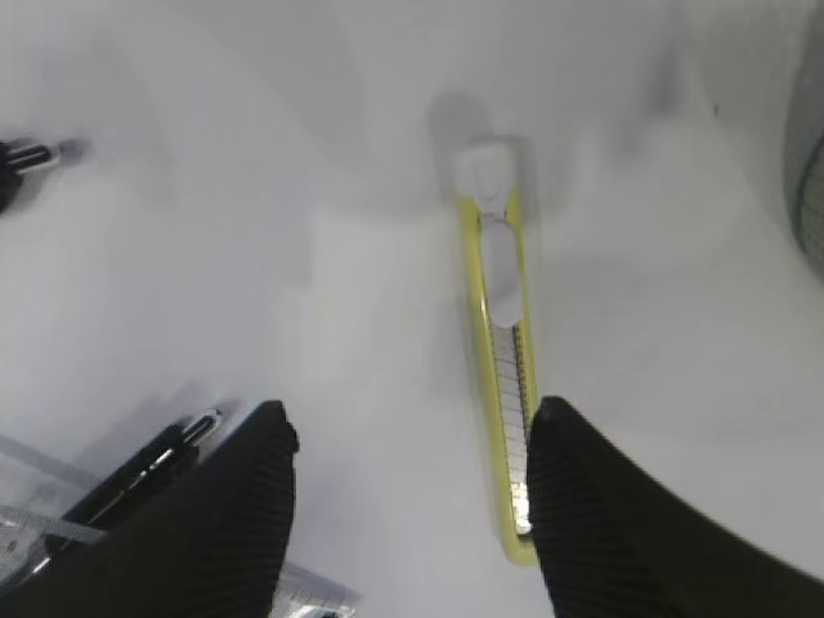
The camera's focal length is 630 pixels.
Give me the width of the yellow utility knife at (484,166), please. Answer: 1.6 cm
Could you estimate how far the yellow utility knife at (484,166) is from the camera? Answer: 15.4 cm
